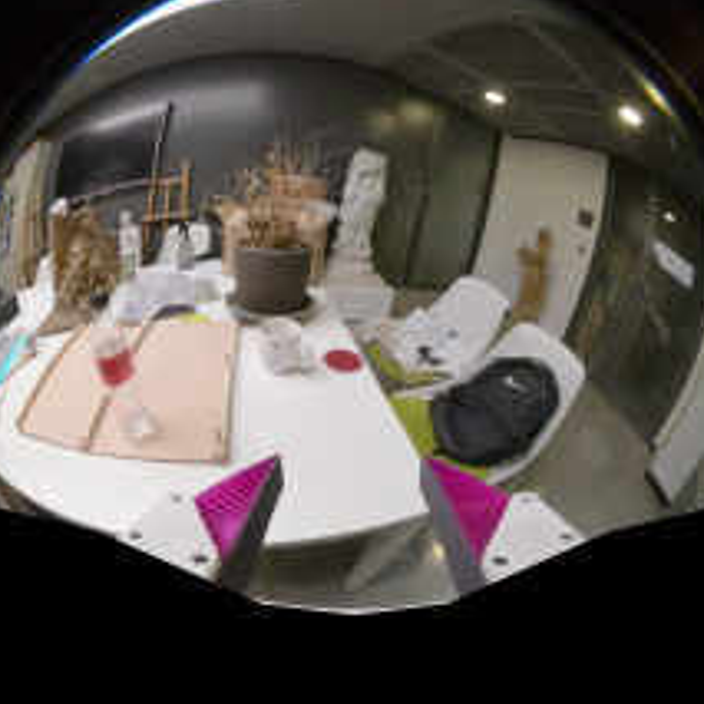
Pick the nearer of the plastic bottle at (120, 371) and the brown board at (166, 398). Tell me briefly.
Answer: The plastic bottle.
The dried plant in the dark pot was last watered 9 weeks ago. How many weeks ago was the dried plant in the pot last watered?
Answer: It was last watered 9 weeks ago.
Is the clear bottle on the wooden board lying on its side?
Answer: No, it's upright.
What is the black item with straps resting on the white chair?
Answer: A backpack.
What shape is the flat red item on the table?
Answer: Round.
